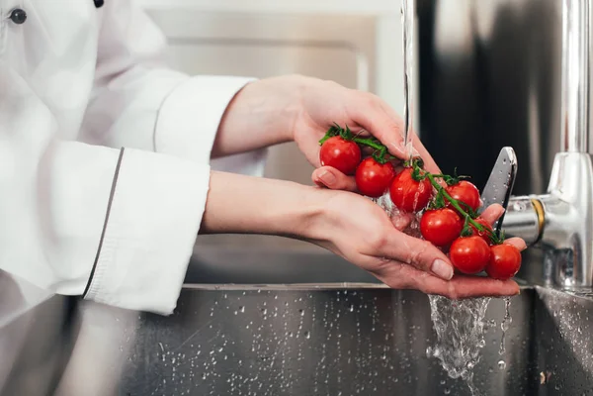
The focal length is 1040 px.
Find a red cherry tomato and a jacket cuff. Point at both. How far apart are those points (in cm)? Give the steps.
Red cherry tomato: pixel (441, 226), depth ≈ 78.2 cm
Jacket cuff: pixel (149, 232), depth ≈ 79.4 cm
Difference across the image ≈ 22.1 cm
Depth difference = 79.4 - 78.2 = 1.2 cm
Distance = √(difference across the image² + depth difference²) = √(22.1² + 1.2²) = 22.1 cm
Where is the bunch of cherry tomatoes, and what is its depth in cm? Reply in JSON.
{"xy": [426, 202], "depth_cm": 81.4}
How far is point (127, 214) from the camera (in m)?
0.794
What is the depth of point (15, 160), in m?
0.778
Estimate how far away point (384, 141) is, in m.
0.850
